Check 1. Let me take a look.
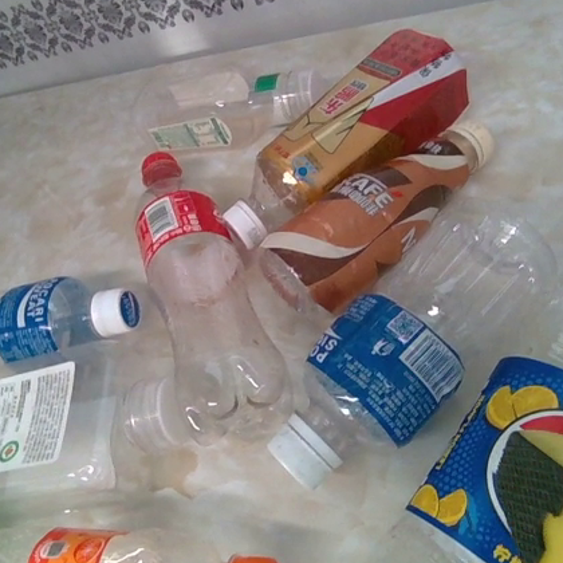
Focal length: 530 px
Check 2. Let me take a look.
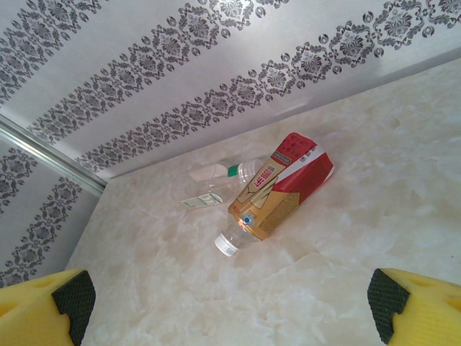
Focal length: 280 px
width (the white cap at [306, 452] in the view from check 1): 1.1 inches
